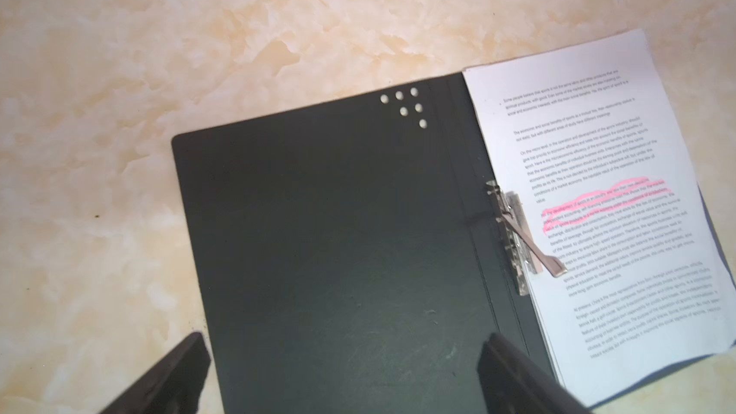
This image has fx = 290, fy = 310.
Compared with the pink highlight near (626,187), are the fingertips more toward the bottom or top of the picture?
bottom
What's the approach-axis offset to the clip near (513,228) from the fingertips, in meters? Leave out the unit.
0.144
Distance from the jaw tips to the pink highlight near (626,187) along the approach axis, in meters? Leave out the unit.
0.190
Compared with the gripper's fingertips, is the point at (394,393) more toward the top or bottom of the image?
bottom
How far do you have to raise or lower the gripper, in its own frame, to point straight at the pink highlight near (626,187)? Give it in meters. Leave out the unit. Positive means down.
0.043
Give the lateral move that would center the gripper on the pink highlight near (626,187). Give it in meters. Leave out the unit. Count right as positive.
0.283
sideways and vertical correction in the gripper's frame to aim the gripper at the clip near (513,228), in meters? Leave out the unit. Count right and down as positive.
(0.149, 0.056)
